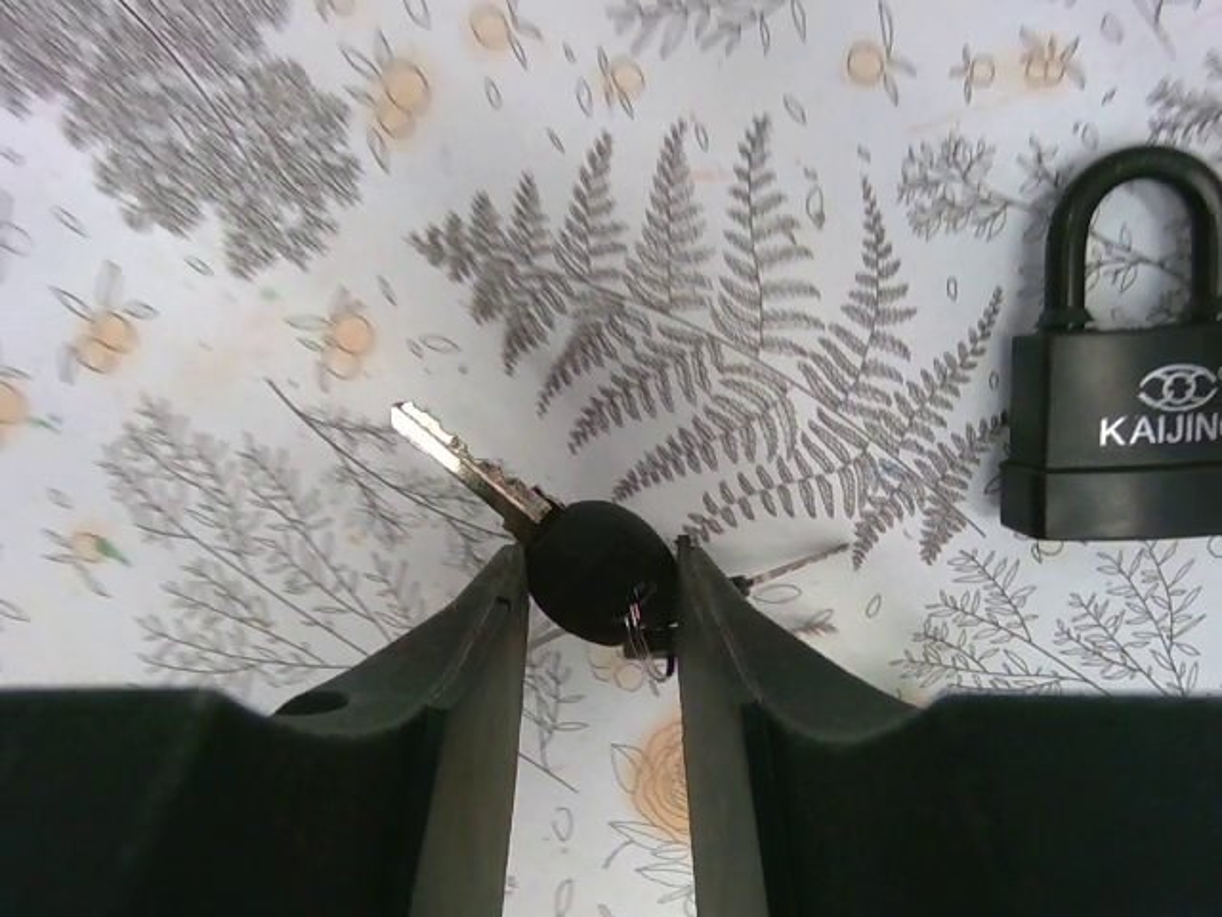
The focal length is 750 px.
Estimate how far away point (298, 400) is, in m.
0.191
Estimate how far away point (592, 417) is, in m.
0.191
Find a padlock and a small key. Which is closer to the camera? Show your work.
Padlock: pixel (1114, 459), depth ≈ 16.6 cm
Small key: pixel (600, 568), depth ≈ 14.3 cm
Compare the depths: 14.3 < 16.6
Answer: small key
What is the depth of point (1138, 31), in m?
0.173
